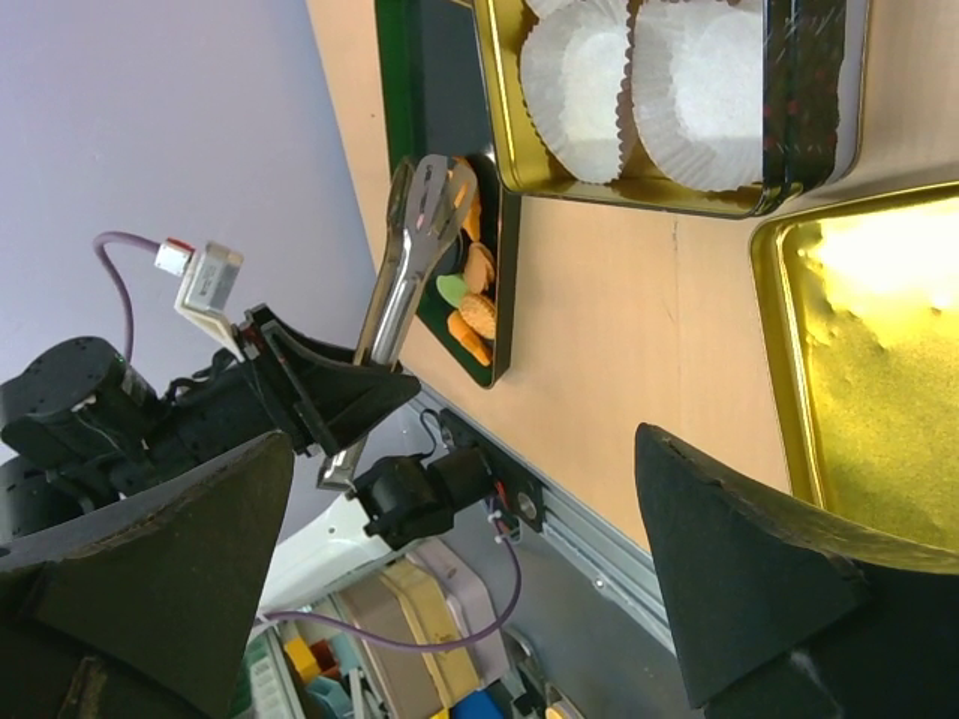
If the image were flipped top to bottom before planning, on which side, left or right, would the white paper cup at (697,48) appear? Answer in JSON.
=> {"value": "right"}
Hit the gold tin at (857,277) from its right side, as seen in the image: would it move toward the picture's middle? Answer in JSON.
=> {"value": "yes"}
